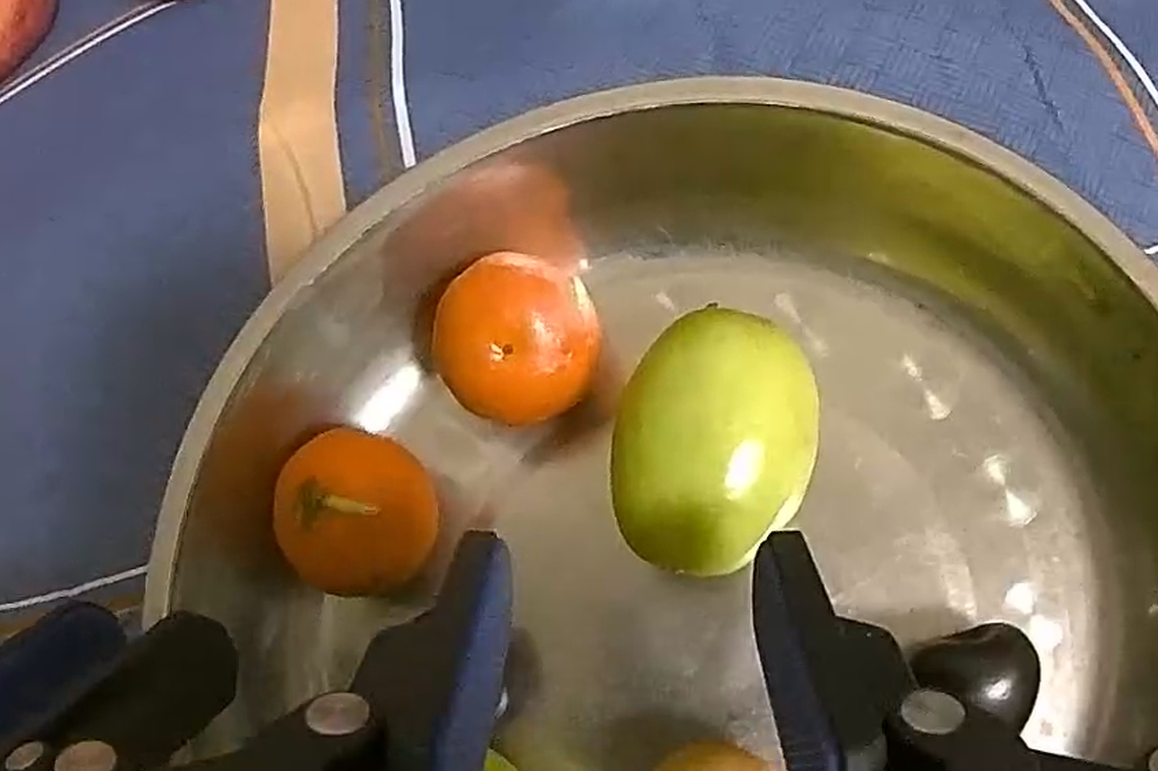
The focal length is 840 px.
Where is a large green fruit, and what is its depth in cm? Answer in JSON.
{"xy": [714, 439], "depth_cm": 14.7}
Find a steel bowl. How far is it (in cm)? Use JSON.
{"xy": [900, 124], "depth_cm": 17.1}
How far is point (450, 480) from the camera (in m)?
0.190
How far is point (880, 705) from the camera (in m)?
0.081
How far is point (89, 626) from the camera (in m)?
0.140
